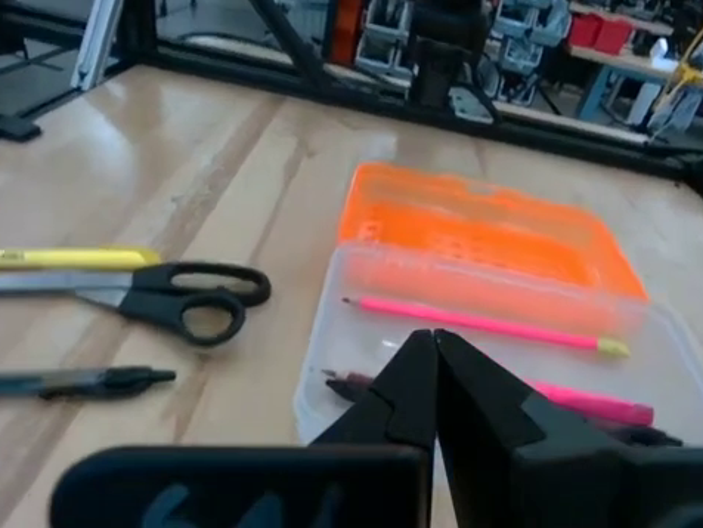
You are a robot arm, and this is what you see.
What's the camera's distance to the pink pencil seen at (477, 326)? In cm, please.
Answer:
29.6cm
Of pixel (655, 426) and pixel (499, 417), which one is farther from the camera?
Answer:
pixel (655, 426)
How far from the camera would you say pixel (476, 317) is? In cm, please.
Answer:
30.1cm
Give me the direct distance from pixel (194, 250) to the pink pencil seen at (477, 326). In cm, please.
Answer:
19.0cm
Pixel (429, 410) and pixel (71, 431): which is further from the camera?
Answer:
pixel (71, 431)
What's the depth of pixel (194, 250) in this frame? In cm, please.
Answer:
32.3cm
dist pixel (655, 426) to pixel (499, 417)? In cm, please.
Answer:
26.0cm
